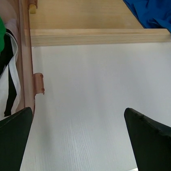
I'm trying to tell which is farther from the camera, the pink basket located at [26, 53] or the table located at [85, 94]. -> the table
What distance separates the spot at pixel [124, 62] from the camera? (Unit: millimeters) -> 464 millimeters
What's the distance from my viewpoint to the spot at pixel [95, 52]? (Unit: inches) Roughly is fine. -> 18 inches
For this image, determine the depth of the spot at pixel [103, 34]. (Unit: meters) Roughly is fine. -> 0.42 meters
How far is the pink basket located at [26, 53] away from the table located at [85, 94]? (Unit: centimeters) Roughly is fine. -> 18 centimeters
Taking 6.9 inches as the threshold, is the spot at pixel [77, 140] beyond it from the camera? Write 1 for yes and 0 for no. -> 1
